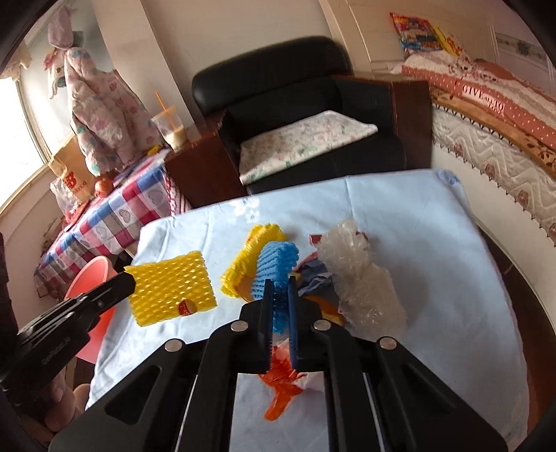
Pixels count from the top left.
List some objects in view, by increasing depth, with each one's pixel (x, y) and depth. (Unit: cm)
1. orange plastic wrapper: [281, 377], 11.7 cm
2. clear plastic bag: [369, 301], 13.0 cm
3. yellow plastic wrapper: [180, 285], 16.7 cm
4. yellow plastic wrapper: [235, 281], 21.2 cm
5. plastic cup: [168, 122], 51.5 cm
6. floral cushion: [266, 154], 67.4 cm
7. black leather armchair: [254, 93], 87.5 cm

